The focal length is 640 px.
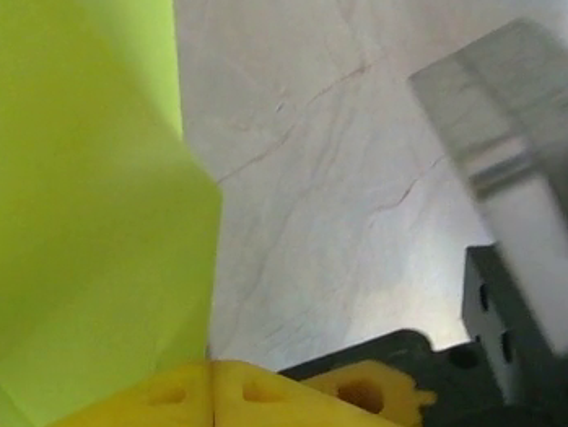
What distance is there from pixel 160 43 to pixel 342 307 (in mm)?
108

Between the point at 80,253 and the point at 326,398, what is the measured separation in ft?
0.163

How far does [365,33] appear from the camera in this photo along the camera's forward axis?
0.173m

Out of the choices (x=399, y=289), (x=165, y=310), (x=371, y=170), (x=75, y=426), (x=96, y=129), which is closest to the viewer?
(x=75, y=426)

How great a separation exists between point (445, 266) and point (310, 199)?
0.106m

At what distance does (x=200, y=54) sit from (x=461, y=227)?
16.6cm

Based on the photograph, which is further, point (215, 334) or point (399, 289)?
point (399, 289)

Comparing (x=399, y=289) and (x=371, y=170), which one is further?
(x=399, y=289)

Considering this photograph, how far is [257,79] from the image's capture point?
141 millimetres

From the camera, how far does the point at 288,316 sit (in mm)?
173

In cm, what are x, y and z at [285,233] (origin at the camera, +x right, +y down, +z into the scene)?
(0.0, 0.5, 16.3)

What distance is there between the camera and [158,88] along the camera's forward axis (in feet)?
0.382

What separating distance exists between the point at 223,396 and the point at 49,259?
0.041 meters

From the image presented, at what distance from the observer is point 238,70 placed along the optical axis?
0.442 ft

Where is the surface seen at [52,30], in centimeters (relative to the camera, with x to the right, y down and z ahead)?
(-3.5, -2.8, 9.1)

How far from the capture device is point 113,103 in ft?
0.341

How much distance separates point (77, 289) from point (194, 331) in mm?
36

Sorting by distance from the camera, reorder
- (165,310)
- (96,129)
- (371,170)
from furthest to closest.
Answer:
(371,170)
(165,310)
(96,129)

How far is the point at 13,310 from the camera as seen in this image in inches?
3.96

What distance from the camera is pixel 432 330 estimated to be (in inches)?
10.25

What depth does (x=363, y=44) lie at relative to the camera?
17.3cm

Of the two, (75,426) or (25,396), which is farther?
(25,396)

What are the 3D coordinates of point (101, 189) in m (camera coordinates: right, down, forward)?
(-0.031, -0.004, 0.107)
